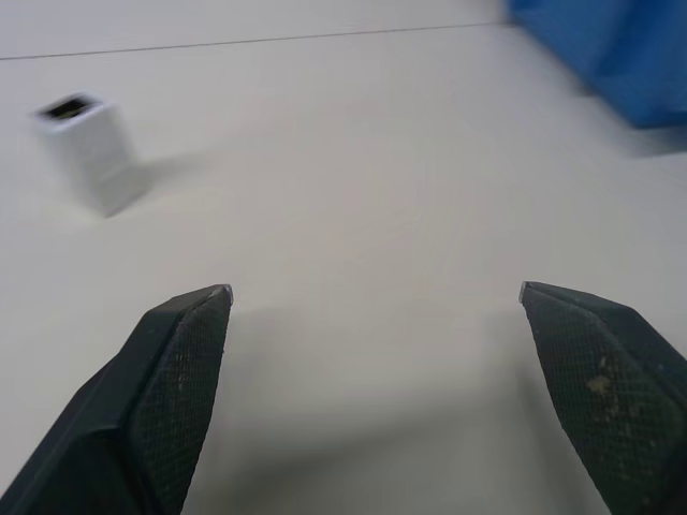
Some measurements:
measured depth of pixel [201, 415] (centimetres): 8
measured depth of pixel [611, 377] (centimetres): 7
measured depth of pixel [49, 120] (centimetres): 13
measured depth of pixel [626, 428] (centimetres): 6
